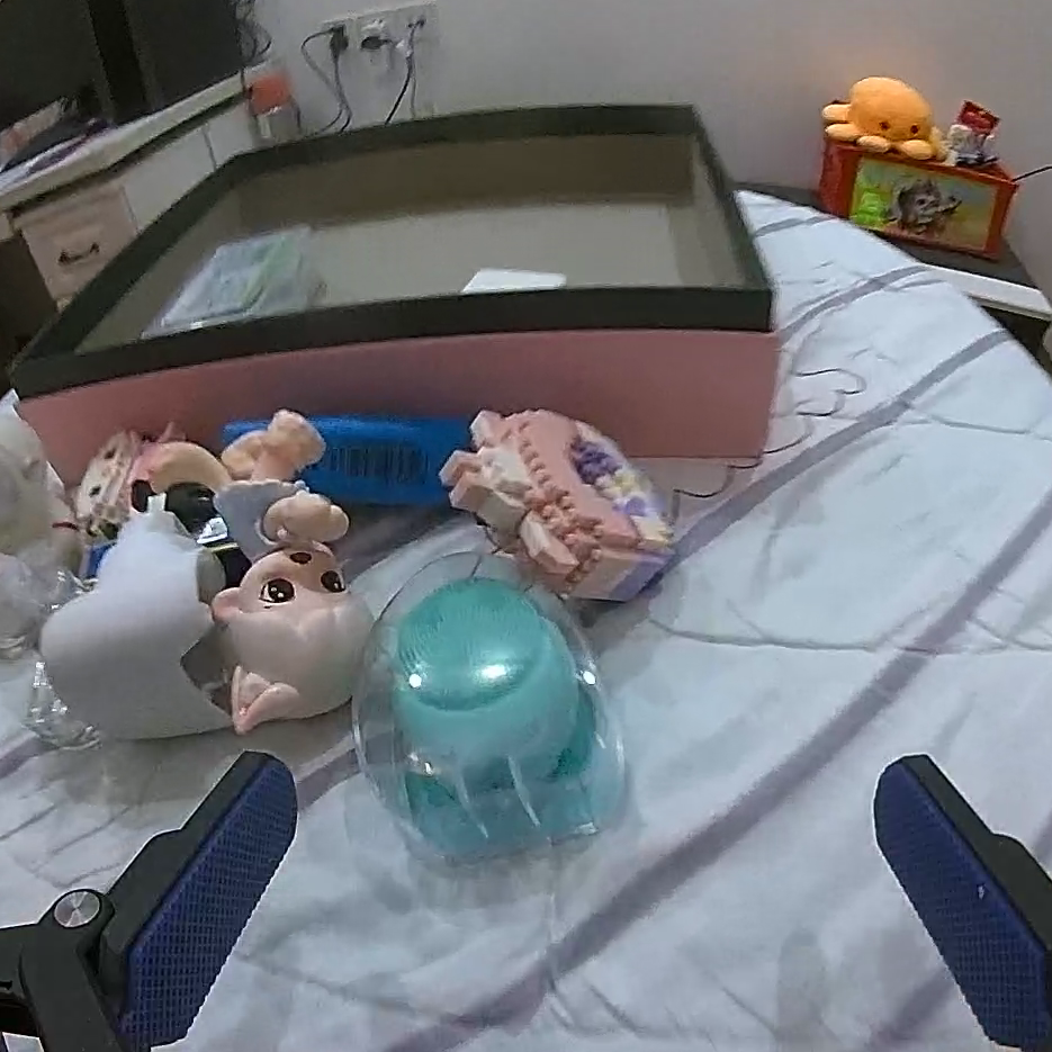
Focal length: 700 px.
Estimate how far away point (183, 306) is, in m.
0.244
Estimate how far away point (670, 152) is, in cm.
33.2
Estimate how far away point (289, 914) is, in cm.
13.1
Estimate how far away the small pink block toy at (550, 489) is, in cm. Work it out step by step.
Real size: about 5.9 cm
Edges: (472, 427), (657, 575)
Apparent size = sqrt((657 - 472)^2 + (575 - 427)^2) = 237 px
Distance = focal length * real size / apparent size = 700 * 5.9 / 237 = 17.4 cm
